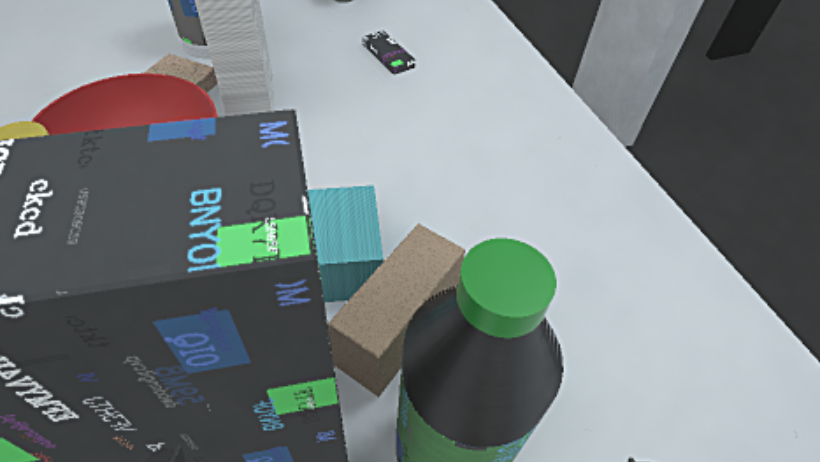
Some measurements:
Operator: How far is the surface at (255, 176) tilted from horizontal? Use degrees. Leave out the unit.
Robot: 0
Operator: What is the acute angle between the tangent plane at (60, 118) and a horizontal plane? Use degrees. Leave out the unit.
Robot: 82
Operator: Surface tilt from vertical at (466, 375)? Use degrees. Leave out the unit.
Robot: 28
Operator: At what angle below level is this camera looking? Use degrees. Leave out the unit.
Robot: 51
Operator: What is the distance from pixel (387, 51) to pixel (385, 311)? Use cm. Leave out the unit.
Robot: 33
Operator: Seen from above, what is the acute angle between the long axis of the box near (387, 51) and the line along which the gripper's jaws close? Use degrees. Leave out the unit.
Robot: 57
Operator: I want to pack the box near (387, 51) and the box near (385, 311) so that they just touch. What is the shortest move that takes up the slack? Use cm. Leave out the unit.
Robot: 24
